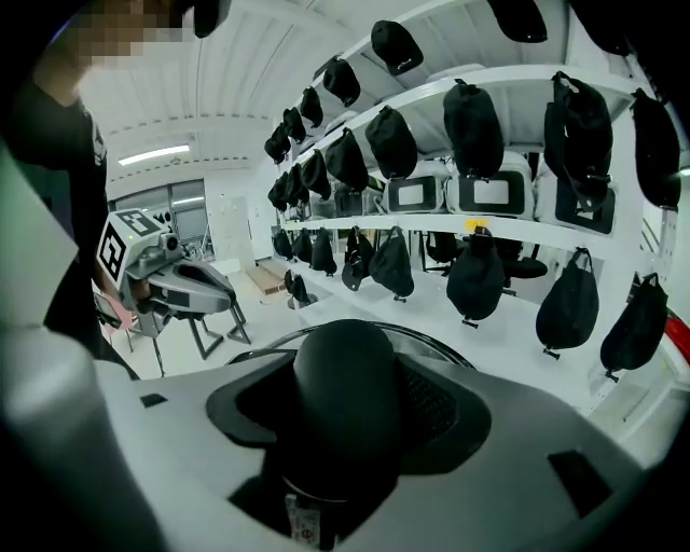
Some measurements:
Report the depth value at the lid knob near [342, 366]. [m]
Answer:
about 0.084m
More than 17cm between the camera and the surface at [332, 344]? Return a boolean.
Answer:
false
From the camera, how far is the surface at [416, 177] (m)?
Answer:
about 0.602m
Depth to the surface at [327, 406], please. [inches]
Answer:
about 2.7in
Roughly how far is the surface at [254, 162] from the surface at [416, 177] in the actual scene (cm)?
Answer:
about 412.5cm
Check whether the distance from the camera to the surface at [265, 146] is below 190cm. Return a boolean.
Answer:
true
